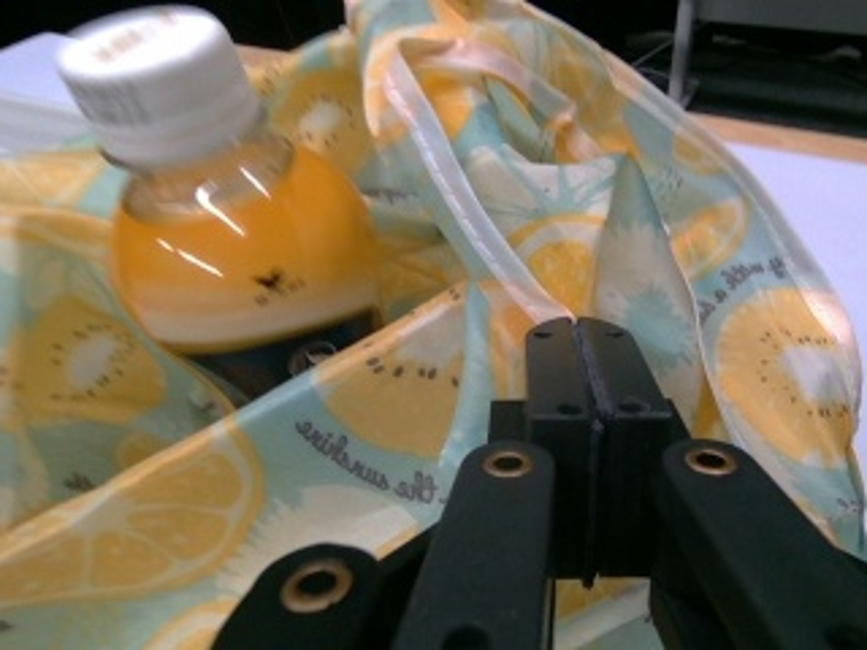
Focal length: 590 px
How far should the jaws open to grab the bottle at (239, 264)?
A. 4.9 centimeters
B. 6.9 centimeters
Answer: A.
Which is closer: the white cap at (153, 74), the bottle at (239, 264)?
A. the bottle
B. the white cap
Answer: B.
